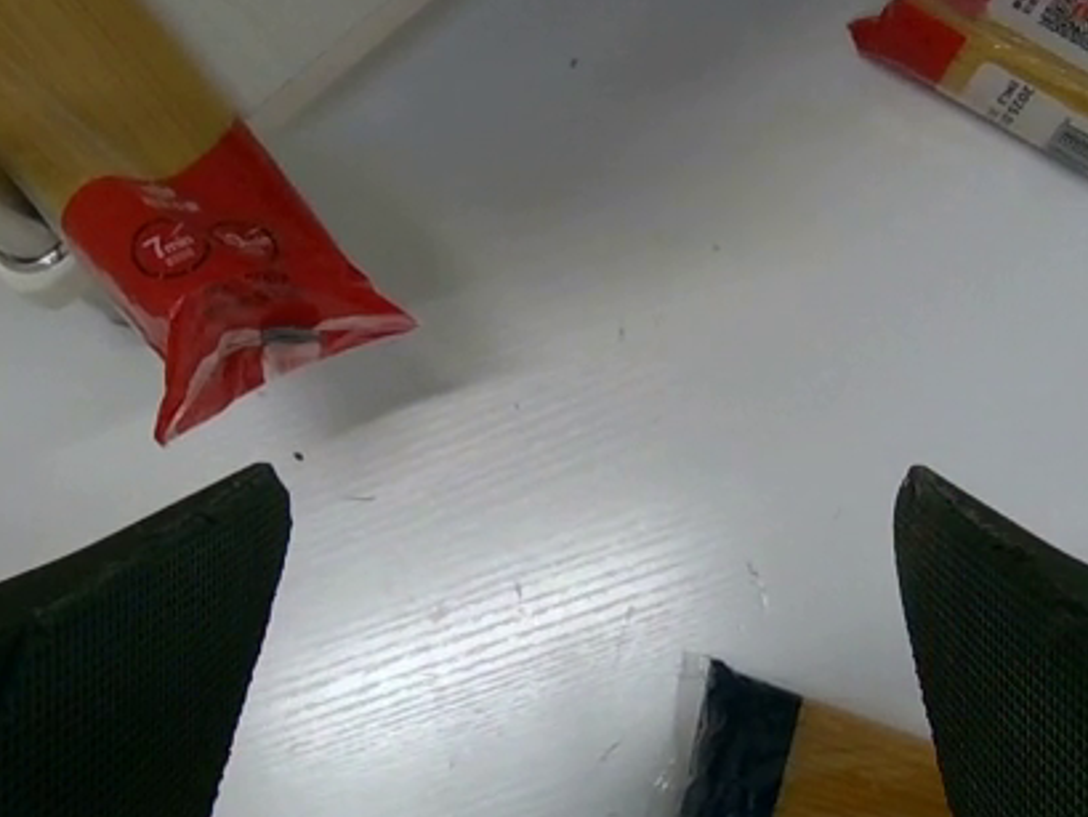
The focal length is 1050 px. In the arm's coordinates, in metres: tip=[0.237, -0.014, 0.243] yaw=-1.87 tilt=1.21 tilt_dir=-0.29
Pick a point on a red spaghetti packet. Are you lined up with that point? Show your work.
Red spaghetti packet: at (67, 91)
Where the gripper would land, going straight down: (636, 624)
Offset right in the picture ~ -0.170 m
Offset up in the picture ~ 0.147 m
Picture right, in the arm's axes = (cos(yaw), sin(yaw)) = (cos(-1.87), sin(-1.87)) = (-0.295, -0.956)
Picture up, in the arm's axes = (-sin(yaw), cos(yaw)) = (0.956, -0.295)
Move = offset right * picture right + offset up * picture up = -0.170 * (-0.295, -0.956) + 0.147 * (0.956, -0.295) = (0.191, 0.119) m
Target = tip + move = (0.237, -0.014) + (0.191, 0.119) = (0.428, 0.105) m
Distance to move = sqrt(0.191**2 + 0.119**2) = 0.225 m
Lined up (within 0.02 m)? 0.225 >= 0.02, so no
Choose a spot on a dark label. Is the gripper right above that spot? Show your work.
Dark label: at (730, 797)
Where the gripper would land, going straight down: (636, 624)
Offset right in the picture ~ 0.032 m
Offset up in the picture ~ -0.056 m
Picture right, in the arm's axes = (cos(yaw), sin(yaw)) = (cos(-1.87), sin(-1.87)) = (-0.295, -0.956)
Picture up, in the arm's axes = (-sin(yaw), cos(yaw)) = (0.956, -0.295)
Move = offset right * picture right + offset up * picture up = 0.032 * (-0.295, -0.956) + (-0.056) * (0.956, -0.295) = (-0.063, -0.014) m
Target = tip + move = (0.237, -0.014) + (-0.063, -0.014) = (0.174, -0.028) m
Distance to move = sqrt((-0.063)**2 + (-0.014)**2) = 0.065 m
Lined up (within 0.02 m)? 0.065 >= 0.02, so no
